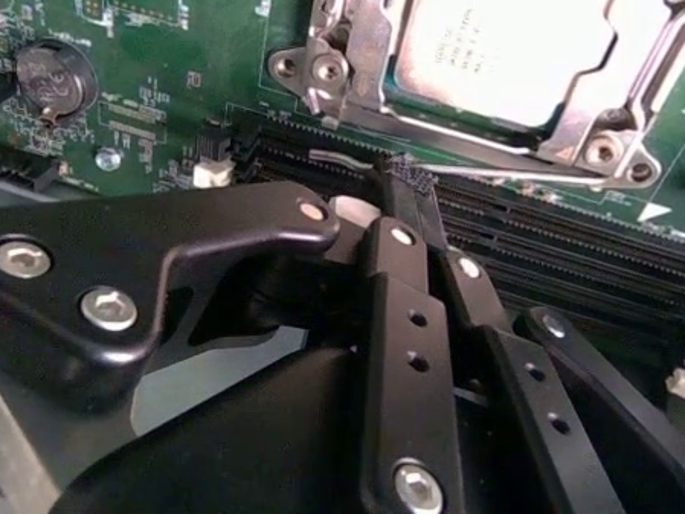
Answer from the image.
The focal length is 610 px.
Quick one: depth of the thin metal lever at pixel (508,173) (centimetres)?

About 15.6 centimetres.

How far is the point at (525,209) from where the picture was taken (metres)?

0.161 metres.

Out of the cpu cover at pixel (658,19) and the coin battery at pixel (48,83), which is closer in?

The cpu cover is in front.

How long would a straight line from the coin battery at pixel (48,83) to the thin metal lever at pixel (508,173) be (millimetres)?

About 130 millimetres, straight-line.

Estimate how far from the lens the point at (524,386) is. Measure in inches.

It's roughly 3.6 inches from the lens.

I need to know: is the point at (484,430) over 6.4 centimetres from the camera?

yes

